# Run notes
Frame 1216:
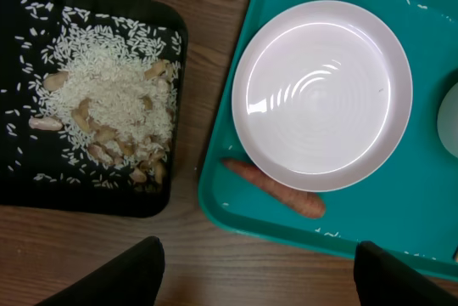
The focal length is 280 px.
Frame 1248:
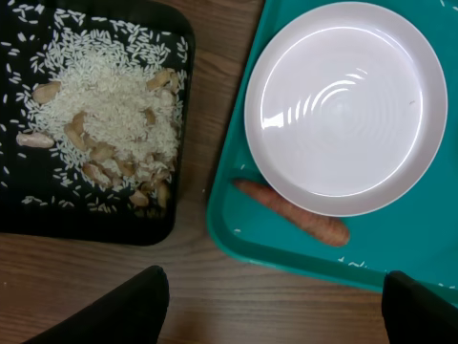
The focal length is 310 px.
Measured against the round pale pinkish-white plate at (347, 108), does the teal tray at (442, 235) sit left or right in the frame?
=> right
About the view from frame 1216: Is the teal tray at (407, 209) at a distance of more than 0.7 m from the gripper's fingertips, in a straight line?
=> no
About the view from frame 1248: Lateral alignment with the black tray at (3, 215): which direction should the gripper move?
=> left
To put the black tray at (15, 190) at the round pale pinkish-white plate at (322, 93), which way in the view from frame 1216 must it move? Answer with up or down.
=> up
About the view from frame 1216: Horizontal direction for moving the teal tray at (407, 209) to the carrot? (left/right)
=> left
